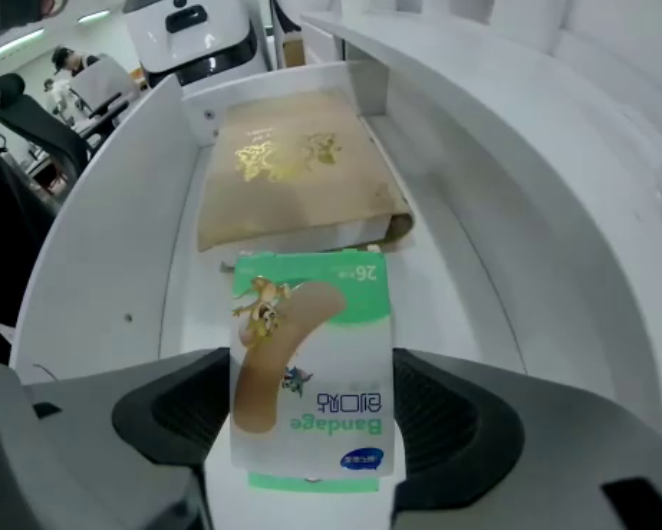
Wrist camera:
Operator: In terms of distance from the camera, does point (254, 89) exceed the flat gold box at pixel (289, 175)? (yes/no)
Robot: yes
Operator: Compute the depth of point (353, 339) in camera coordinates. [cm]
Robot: 8.2 centimeters
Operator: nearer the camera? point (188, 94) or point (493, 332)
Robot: point (493, 332)
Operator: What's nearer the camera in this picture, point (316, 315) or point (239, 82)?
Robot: point (316, 315)
